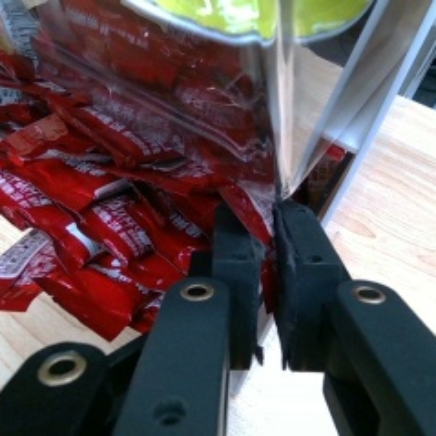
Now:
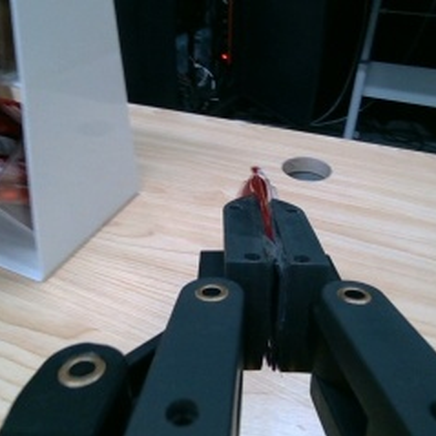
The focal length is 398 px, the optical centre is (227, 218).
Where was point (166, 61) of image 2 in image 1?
out of view
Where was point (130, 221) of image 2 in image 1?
hidden
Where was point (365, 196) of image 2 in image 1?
out of view
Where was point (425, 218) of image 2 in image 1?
out of view
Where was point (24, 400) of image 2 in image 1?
on the gripper
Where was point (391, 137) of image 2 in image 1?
out of view
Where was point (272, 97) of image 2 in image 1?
hidden
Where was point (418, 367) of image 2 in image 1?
on the gripper
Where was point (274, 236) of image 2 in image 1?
on the gripper
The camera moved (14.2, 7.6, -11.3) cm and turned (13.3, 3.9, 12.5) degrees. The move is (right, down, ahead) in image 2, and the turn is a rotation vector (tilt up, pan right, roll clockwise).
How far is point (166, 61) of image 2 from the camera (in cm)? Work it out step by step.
In image 1: out of view, so can't triangulate
Estimated depth ≈ 141.5 cm
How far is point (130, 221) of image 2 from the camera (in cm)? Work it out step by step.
In image 1: hidden, so can't triangulate
Estimated depth ≈ 33.1 cm
